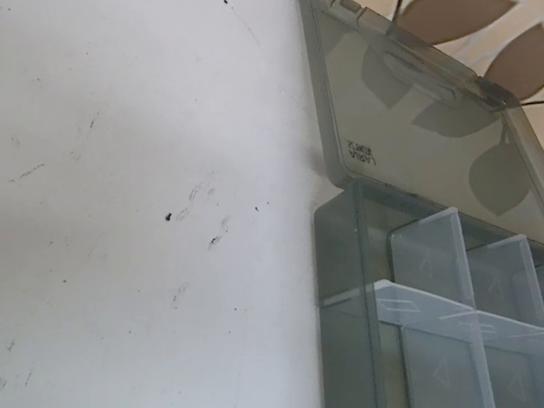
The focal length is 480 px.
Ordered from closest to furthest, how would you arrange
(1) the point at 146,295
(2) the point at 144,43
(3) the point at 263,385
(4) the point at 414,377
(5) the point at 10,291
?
(5) the point at 10,291 < (1) the point at 146,295 < (3) the point at 263,385 < (2) the point at 144,43 < (4) the point at 414,377

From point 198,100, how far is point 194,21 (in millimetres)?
65

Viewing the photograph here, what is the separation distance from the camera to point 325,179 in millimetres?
357

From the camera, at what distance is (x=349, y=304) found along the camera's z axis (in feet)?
0.935

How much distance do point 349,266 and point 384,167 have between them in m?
0.117

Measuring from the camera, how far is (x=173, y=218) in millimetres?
270

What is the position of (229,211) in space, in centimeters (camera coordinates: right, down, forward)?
(-2.8, 0.4, 29.6)

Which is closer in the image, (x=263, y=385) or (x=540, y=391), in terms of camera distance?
(x=263, y=385)

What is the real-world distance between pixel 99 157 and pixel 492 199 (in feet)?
1.182

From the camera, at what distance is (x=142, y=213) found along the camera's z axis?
260 millimetres

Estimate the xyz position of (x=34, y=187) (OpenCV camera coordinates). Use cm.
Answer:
(-12.2, -0.8, 22.8)

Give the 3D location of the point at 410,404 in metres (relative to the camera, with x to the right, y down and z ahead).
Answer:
(0.082, 0.116, 0.322)

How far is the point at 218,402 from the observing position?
0.822 feet

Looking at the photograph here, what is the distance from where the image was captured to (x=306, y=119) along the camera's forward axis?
14.48 inches

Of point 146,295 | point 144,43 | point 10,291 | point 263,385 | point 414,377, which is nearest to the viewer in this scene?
point 10,291

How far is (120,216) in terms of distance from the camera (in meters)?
0.251

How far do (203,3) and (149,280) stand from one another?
0.205 metres

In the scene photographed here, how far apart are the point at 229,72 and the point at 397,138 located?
15.9 cm

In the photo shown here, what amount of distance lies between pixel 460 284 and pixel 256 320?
0.127 m

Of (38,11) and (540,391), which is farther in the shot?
(540,391)

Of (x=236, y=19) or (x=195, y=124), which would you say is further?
(x=236, y=19)

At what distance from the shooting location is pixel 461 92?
1.708 feet

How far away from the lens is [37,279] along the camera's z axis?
21.6cm
